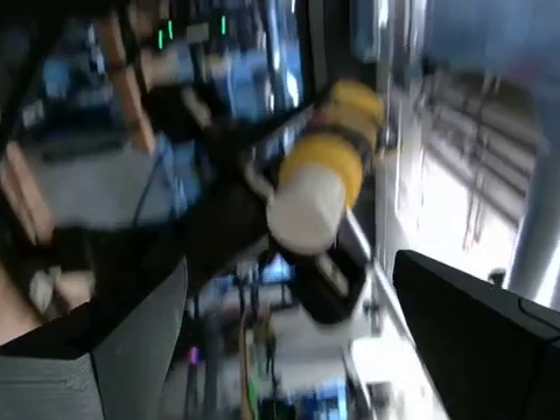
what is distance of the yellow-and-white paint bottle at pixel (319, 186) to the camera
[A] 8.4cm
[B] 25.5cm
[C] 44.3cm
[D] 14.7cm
[D]
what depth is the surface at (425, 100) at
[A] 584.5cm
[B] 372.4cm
[B]
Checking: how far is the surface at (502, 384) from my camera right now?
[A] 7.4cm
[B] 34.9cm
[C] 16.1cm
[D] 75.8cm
[A]
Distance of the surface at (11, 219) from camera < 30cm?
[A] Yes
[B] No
[B]
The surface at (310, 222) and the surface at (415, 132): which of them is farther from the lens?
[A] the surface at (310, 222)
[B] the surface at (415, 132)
[B]
